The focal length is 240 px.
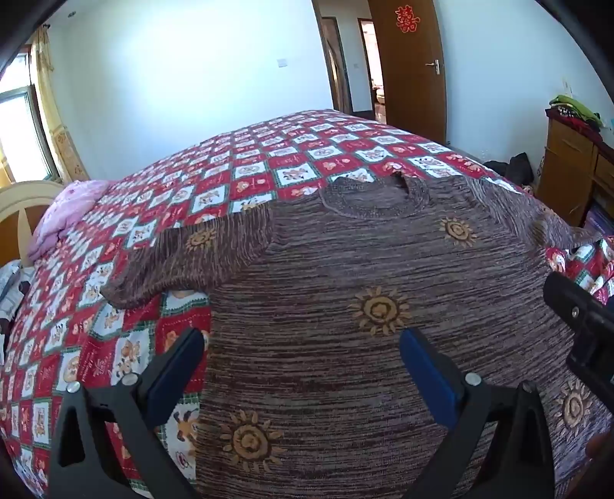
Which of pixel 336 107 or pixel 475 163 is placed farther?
pixel 336 107

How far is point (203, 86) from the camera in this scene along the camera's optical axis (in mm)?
1560

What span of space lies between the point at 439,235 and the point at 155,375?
0.991ft

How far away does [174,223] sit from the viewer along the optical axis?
42.8cm

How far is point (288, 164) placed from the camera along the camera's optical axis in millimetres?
523

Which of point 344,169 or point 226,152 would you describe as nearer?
point 344,169

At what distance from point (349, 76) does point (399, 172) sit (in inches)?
163.89

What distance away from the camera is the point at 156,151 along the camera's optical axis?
5.758 ft

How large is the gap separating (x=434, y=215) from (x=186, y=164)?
89.5cm

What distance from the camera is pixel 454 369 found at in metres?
0.066

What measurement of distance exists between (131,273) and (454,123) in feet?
8.341

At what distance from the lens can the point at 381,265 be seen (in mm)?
243

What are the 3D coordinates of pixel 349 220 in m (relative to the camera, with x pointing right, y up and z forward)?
(0.067, 0.056, 0.311)

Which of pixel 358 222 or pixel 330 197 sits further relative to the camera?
pixel 330 197

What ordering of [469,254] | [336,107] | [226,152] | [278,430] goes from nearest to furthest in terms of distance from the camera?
[278,430], [469,254], [226,152], [336,107]

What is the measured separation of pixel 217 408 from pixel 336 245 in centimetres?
21.9

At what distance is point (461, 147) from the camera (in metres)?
1.643

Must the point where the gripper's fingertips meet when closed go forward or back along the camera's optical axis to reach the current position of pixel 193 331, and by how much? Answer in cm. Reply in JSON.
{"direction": "back", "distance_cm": 3.4}

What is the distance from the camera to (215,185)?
0.509 m

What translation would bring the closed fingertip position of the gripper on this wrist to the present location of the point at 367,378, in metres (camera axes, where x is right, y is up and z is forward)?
(0.054, -0.058, 0.036)

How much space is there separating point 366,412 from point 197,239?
32.8 centimetres

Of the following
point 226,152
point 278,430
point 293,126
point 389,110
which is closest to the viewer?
point 278,430

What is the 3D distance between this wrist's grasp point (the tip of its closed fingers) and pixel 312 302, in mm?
98

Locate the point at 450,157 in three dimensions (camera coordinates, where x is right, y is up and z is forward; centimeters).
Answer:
(35.4, 24.6, 43.2)

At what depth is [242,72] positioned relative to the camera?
5.218ft

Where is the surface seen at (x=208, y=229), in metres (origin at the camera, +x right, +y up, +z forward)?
(-0.150, 0.054, 0.363)

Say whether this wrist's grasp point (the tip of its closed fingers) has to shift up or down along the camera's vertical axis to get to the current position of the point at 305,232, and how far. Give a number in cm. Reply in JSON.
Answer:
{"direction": "up", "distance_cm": 7.4}
